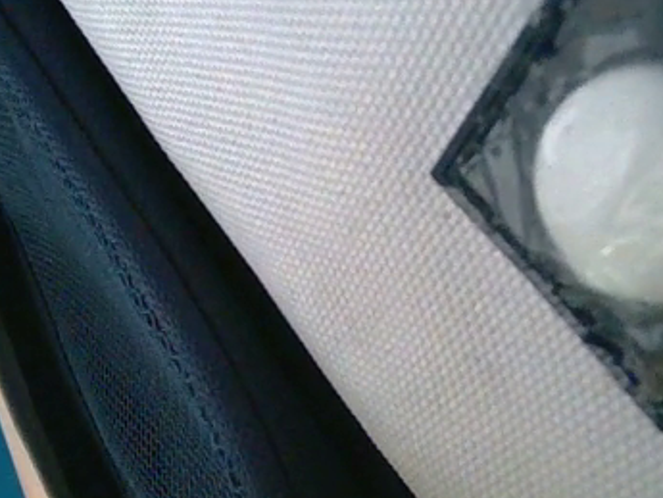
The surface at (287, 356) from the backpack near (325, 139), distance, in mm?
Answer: About 28 mm.
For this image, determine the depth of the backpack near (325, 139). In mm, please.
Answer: It's 68 mm away.
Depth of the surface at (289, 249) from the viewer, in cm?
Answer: Around 7.6 cm.
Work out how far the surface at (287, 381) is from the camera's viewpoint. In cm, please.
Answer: I'd say 8.5 cm.
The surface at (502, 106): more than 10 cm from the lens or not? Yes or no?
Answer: No.
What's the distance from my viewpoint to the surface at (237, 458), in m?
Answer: It's about 0.080 m away.
